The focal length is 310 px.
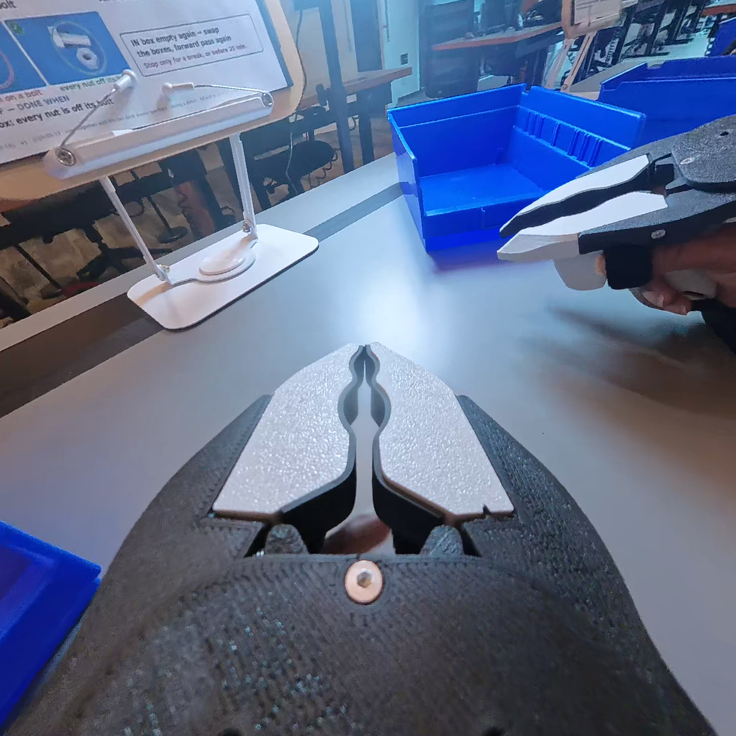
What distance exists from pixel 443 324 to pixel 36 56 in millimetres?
368

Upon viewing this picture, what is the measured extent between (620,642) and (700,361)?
26.8cm

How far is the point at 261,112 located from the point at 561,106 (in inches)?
14.43

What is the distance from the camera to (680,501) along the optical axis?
0.548 ft

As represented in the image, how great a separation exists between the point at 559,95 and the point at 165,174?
1.492m

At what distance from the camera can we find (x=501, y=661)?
0.042 meters

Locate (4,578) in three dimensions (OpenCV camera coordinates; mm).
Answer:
(-176, 102, 151)

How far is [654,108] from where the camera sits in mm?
522

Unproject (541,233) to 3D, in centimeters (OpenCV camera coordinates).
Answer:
(11.5, -8.9, 20.9)

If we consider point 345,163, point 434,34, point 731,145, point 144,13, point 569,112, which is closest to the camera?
point 731,145

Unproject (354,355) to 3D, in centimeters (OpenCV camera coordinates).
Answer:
(-0.5, -0.5, 11.6)

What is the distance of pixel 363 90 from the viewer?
1723 mm

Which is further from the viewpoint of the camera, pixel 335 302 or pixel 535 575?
pixel 335 302

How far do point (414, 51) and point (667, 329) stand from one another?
6761mm

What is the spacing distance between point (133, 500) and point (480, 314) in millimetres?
307

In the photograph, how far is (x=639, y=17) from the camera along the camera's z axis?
13.515ft

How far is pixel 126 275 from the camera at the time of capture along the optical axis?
1.484 ft

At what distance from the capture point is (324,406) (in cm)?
9.2

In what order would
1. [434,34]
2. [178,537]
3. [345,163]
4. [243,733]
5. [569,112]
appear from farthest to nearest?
[434,34]
[345,163]
[569,112]
[178,537]
[243,733]

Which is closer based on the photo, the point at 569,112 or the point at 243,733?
the point at 243,733

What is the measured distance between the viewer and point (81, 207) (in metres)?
1.253

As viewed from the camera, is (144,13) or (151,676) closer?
(151,676)

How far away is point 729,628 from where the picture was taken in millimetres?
133
